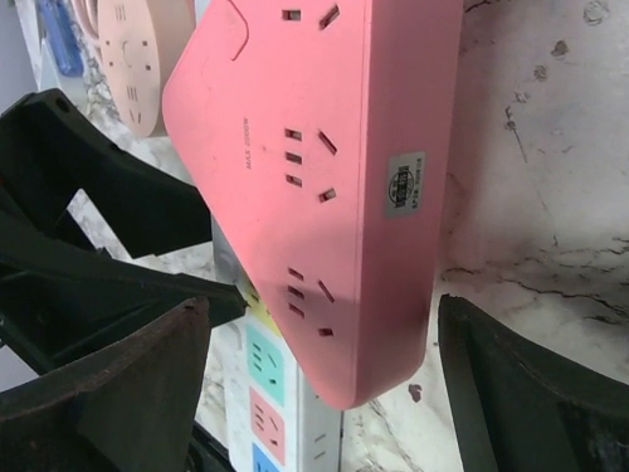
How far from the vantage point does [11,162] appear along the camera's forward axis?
22.8 cm

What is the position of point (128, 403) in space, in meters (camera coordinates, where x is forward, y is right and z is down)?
(0.094, -0.035, 0.032)

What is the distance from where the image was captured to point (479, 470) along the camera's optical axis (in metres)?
0.104

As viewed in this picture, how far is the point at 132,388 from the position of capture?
9.5 cm

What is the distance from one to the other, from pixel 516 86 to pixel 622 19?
31mm

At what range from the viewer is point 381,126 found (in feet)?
0.362

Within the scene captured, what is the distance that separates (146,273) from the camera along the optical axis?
0.210m

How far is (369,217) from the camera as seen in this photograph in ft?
0.388

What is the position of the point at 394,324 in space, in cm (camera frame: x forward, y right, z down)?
(13.7, 2.2, 2.5)

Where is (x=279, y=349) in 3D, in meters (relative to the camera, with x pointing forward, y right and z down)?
(0.232, -0.016, 0.053)

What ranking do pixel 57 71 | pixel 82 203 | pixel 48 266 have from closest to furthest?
pixel 48 266
pixel 57 71
pixel 82 203

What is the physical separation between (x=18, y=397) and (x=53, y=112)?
0.201 m

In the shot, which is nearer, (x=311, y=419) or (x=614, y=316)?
(x=614, y=316)

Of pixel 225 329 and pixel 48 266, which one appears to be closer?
pixel 48 266

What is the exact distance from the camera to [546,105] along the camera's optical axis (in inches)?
5.26

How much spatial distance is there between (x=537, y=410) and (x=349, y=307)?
65 millimetres

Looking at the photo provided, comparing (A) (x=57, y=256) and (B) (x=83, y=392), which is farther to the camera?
(A) (x=57, y=256)

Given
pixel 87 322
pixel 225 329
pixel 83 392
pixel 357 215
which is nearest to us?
pixel 83 392

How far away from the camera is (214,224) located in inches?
10.16

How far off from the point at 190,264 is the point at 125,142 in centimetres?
13.9

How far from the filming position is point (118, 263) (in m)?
0.208

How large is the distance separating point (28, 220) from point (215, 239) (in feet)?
0.277

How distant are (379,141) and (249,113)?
0.049 metres
